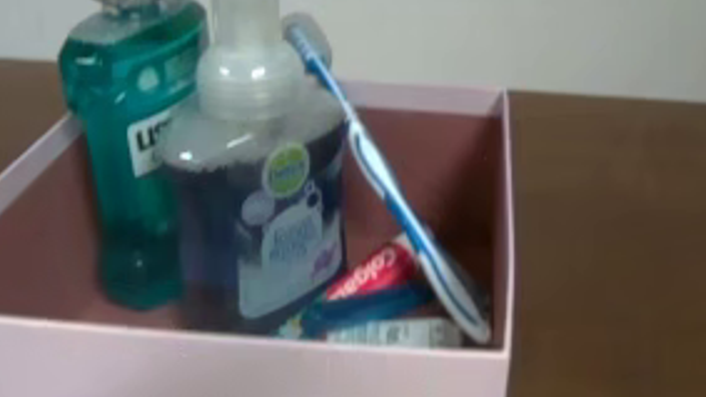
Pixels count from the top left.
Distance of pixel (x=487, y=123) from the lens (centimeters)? Approx. 38.9 centimeters
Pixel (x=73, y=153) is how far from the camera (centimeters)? Approx. 36.5 centimeters
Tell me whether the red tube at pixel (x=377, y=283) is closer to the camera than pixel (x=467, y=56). Yes
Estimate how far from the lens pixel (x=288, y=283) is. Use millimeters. Approx. 363 millimeters
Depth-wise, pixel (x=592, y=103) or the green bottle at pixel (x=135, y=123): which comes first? The green bottle at pixel (x=135, y=123)
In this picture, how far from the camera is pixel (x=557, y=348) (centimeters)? Approx. 36.5 centimeters
